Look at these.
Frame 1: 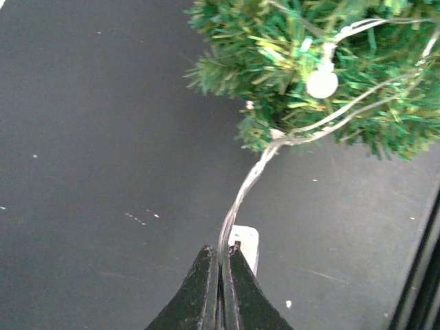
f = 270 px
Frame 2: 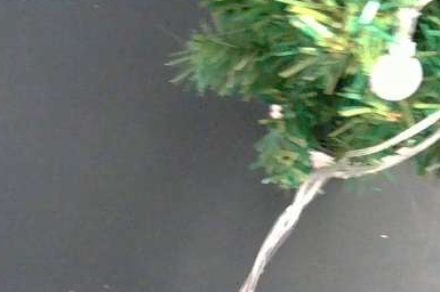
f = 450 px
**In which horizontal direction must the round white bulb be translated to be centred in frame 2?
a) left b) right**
a) left

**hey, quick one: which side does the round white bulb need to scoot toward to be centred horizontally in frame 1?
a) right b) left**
b) left

